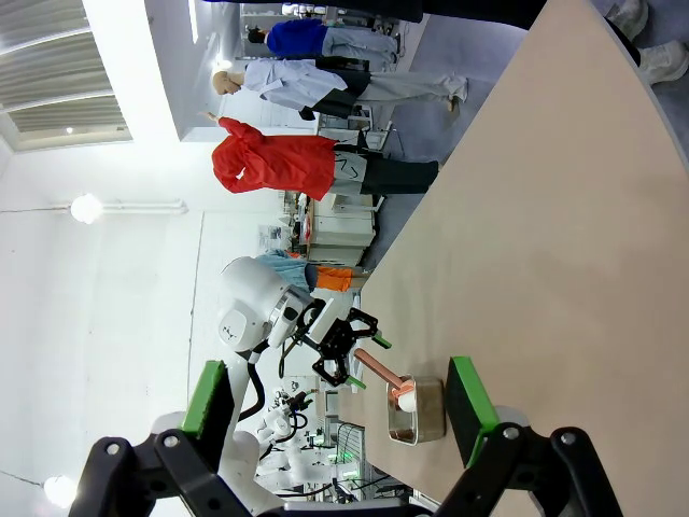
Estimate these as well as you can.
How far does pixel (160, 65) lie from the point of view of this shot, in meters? Approx. 2.798 meters.
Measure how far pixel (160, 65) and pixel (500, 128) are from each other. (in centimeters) Approx. 331.6 centimeters.
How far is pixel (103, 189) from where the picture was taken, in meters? Approx. 4.198 meters.
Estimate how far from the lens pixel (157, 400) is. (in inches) Approx. 160.6 inches.
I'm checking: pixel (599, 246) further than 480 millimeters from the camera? Nope.
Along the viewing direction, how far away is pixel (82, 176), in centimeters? Approx. 387.3 centimeters.
